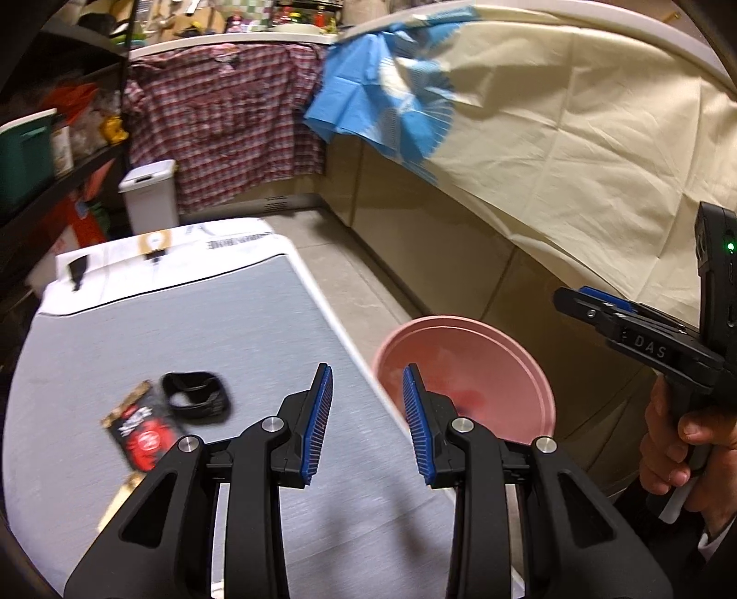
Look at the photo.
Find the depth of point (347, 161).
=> 90.3 centimeters
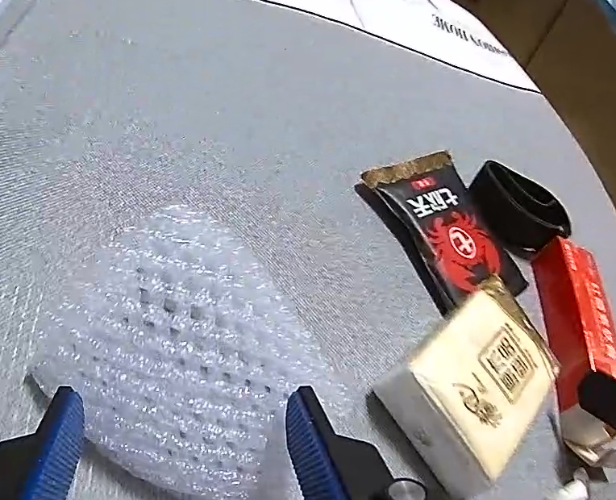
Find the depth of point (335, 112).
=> 27.3 centimeters
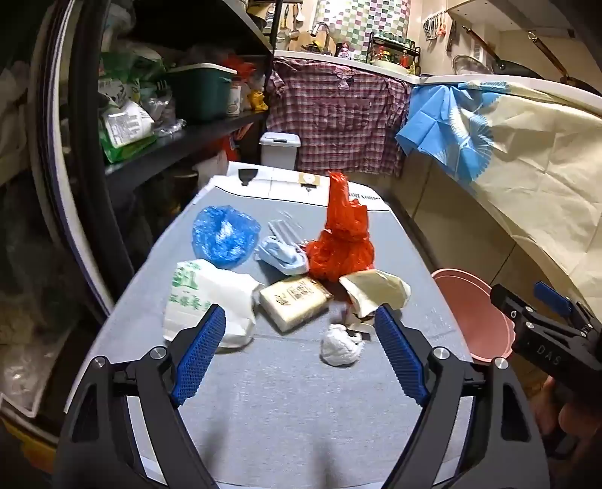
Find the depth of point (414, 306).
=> 29.6 centimeters
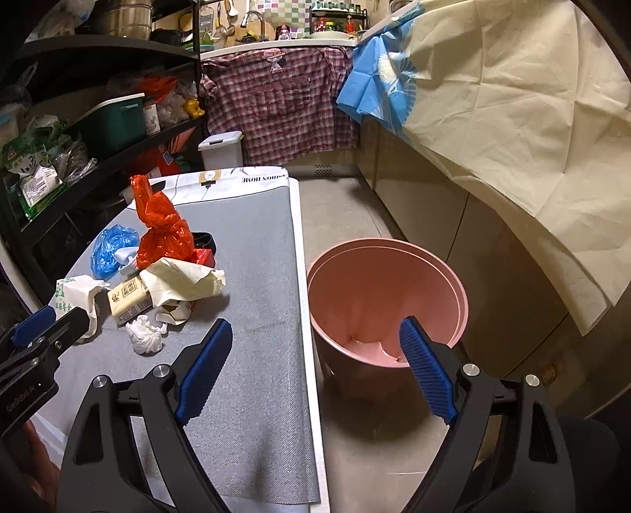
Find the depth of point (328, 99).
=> 104.5 centimeters
